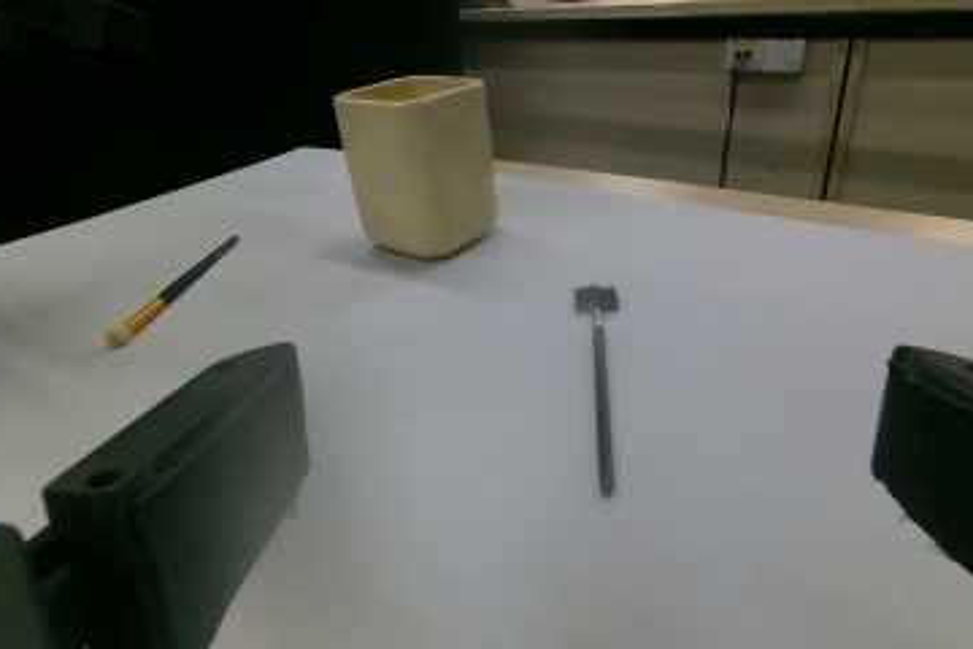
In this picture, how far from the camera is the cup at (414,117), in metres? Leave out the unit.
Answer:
0.360
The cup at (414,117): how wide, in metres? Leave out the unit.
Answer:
0.097
